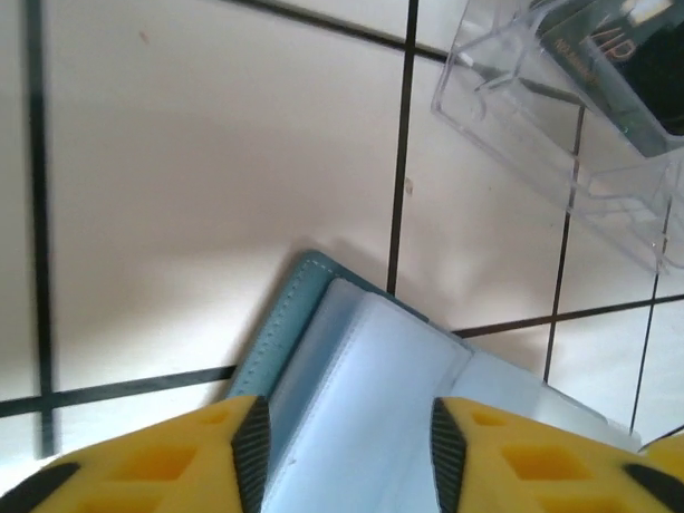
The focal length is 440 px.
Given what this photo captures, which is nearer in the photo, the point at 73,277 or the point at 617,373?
the point at 73,277

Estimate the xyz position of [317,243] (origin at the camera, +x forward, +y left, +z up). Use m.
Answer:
(0.134, 0.007, 0.004)

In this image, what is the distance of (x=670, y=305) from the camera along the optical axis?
0.272m

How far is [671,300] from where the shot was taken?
272 mm

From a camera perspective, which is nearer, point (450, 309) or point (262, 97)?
point (262, 97)

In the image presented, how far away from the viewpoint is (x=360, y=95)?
13.4cm

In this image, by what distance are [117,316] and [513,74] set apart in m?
0.152

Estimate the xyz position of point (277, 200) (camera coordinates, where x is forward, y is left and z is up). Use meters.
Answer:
(0.125, 0.018, 0.016)

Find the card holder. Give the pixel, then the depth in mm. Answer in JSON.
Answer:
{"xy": [374, 387], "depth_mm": 135}

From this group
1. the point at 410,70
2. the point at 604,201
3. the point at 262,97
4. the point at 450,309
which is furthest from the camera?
the point at 604,201

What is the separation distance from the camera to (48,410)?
0.338 ft

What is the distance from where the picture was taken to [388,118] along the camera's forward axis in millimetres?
140

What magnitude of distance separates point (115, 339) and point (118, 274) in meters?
0.016

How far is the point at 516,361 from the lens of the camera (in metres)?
0.196

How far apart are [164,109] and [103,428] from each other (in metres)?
0.080

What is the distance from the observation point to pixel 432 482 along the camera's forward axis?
16.2cm

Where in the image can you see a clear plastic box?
(569, 131)

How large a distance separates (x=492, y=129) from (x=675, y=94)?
2.26 inches

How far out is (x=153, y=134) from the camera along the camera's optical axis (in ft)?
0.346
